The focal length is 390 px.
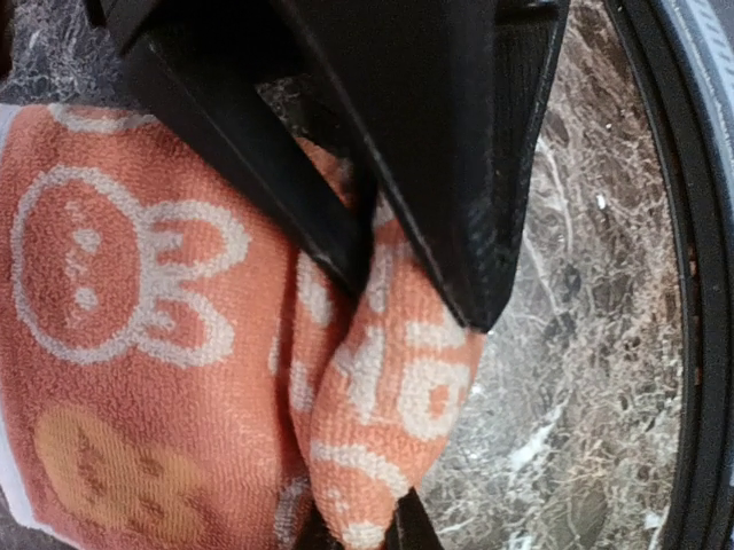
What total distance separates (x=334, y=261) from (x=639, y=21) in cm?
20.3

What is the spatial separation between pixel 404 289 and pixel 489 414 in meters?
0.068

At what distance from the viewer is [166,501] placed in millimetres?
82

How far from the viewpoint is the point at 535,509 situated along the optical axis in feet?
0.369

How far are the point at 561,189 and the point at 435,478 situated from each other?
0.340 feet

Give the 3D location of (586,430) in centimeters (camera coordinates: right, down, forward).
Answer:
(8.2, 5.5, 11.7)

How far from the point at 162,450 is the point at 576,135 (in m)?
0.165

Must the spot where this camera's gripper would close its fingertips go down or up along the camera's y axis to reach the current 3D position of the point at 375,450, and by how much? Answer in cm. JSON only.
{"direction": "up", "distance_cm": 2.3}

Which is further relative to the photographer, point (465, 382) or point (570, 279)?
point (570, 279)

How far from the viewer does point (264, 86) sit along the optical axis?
0.111 metres

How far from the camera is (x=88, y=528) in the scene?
8.0 centimetres

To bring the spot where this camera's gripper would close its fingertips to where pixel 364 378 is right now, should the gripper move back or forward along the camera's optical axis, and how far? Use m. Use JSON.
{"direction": "back", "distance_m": 0.024}

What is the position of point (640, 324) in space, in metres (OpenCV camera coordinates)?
(0.107, 0.018, 0.122)

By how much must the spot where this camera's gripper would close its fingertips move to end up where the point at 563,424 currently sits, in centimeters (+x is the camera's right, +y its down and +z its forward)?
(6.8, -0.3, 2.3)

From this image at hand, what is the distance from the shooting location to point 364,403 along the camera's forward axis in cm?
6.8

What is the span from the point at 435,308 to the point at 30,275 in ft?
0.344

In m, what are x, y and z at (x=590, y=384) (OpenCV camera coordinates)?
(0.081, 0.038, 0.118)

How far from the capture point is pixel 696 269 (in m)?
0.128

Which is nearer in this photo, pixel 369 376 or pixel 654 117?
pixel 369 376

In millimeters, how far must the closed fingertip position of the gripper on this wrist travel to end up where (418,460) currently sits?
33

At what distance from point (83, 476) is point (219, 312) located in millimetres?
64

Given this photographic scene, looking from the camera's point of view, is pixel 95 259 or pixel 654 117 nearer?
pixel 95 259

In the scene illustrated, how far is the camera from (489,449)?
4.41 inches

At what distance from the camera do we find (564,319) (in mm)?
118

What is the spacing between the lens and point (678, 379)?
0.404ft
